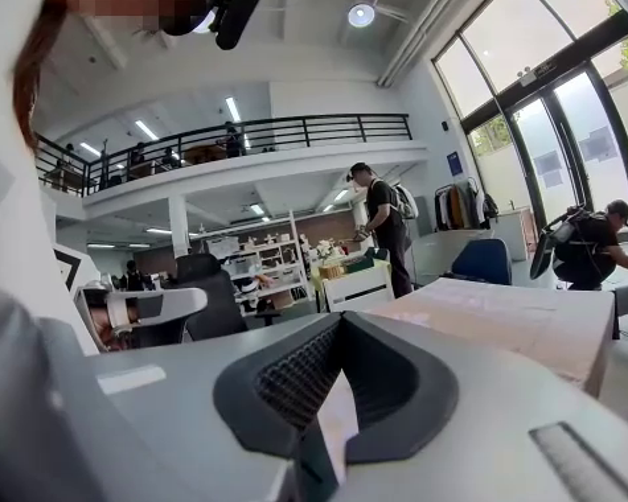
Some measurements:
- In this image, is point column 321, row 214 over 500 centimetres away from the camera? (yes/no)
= Yes.
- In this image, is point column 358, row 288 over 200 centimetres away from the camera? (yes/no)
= No.
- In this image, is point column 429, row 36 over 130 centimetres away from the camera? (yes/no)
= Yes.
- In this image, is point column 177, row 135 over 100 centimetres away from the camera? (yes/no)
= Yes.
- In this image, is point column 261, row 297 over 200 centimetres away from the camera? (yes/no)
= Yes.
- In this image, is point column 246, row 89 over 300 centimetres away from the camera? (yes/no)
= Yes.
